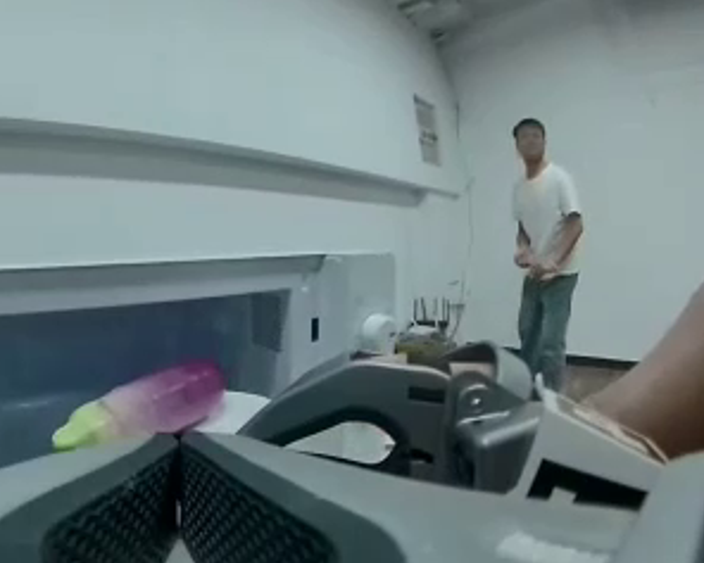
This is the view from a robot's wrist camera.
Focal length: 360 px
Question: Tell me how far into the scene the eggplant at [143, 402] sits, measured from the camera. I need it in cm.
Answer: 17.8

Question: Hey, which is nearer the camera, pixel [267, 198] or pixel [101, 383]?
Answer: pixel [101, 383]

Question: How far into the scene is pixel [72, 269], counting from the camera? I need it in cm.
Answer: 18.4

Question: Compute the depth of pixel [246, 162] in camera coordinates. I need it in cm.
Answer: 163.5

Question: How long would a straight line from the eggplant at [143, 402] to pixel [72, 269] be? I need it in cm.
Answer: 10.3

Question: In this picture, how far from the camera is pixel [74, 143]? I need it in cm.
Answer: 96.2

Question: Looking at this photo, is pixel [127, 288] or pixel [464, 122] farther from where the picture was taken?
Answer: pixel [464, 122]

